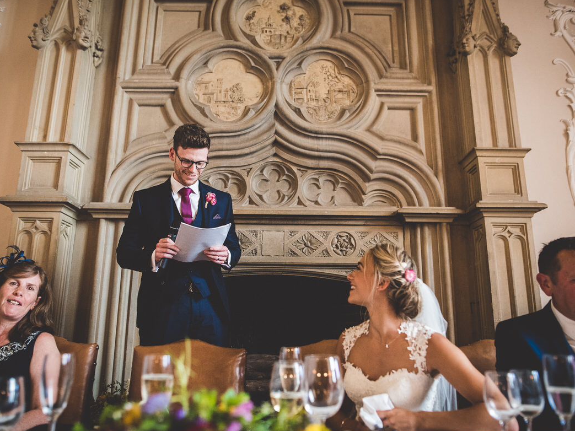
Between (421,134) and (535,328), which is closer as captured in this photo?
(535,328)

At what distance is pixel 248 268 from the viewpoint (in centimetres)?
341

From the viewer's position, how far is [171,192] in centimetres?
254

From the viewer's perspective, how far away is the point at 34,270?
2366 mm

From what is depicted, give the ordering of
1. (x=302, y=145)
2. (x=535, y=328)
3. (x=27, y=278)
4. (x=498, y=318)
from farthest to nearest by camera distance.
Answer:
(x=302, y=145) > (x=498, y=318) > (x=27, y=278) > (x=535, y=328)

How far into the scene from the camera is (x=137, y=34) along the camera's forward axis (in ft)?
12.6

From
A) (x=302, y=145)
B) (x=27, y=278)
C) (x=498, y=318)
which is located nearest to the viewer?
(x=27, y=278)

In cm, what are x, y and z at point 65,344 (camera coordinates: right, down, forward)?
(-107, 62, 221)

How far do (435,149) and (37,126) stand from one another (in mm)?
3048

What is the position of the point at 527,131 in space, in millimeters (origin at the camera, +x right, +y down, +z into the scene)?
(1935, -678, 3697)

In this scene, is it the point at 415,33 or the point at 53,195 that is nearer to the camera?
the point at 53,195

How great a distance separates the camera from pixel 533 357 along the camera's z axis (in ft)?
5.60

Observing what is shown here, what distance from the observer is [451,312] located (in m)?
3.24

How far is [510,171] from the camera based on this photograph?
3313 mm

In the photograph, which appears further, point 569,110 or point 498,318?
point 569,110

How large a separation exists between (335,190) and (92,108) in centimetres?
207

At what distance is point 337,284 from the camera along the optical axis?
3.69 meters

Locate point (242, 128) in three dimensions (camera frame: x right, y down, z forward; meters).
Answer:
(-0.35, -0.68, 3.60)

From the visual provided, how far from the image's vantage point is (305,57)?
3.84 m

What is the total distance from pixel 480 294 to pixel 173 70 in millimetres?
2939

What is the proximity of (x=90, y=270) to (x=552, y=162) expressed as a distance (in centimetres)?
365

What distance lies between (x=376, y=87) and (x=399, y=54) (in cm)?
42

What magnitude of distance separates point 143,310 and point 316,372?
5.36 ft
